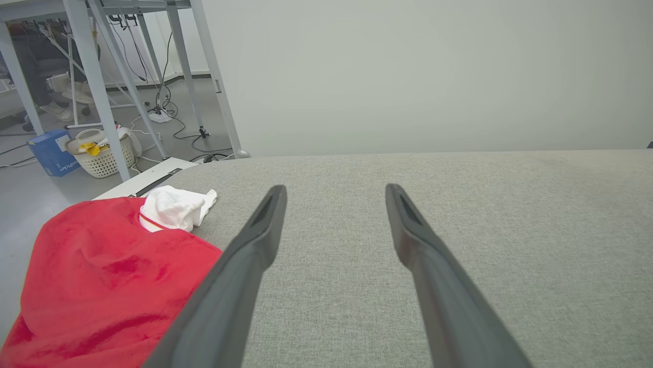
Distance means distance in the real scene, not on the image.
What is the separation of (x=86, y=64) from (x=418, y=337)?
107.5 centimetres

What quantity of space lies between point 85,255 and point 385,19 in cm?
58.7

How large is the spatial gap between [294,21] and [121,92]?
238.3 centimetres

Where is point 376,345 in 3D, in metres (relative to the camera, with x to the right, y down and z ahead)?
(0.038, 0.130, 0.187)

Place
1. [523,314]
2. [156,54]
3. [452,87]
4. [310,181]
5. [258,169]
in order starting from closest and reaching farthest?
1. [523,314]
2. [310,181]
3. [258,169]
4. [452,87]
5. [156,54]

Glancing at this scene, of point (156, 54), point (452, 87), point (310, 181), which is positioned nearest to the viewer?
point (310, 181)

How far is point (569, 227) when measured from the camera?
0.262 meters

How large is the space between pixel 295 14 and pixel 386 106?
280mm

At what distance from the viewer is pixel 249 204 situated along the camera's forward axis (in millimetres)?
329

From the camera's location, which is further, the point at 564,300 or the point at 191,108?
the point at 191,108

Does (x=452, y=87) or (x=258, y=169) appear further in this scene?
(x=452, y=87)

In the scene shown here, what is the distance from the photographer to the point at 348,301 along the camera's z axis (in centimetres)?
21.6

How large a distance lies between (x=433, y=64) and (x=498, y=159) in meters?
0.251

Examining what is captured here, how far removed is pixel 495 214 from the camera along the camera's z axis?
0.284 meters

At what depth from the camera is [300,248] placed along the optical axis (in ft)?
0.866

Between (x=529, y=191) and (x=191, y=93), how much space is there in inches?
57.87

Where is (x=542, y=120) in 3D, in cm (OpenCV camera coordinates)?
(50.9, -13.1, 56.9)

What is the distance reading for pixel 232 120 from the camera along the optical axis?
0.661 m

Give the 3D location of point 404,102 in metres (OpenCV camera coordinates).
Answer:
(0.183, -0.172, 0.581)

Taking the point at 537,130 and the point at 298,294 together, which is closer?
the point at 298,294

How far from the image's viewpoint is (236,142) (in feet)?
2.292

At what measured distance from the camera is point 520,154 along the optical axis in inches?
16.63

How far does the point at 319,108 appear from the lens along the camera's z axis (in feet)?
2.012
